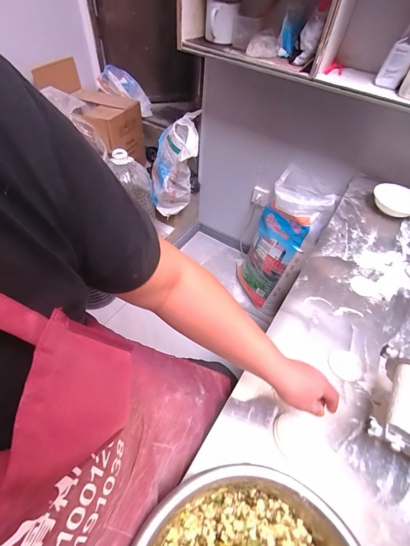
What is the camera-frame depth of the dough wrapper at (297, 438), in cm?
50.4
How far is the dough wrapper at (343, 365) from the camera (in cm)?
60.2
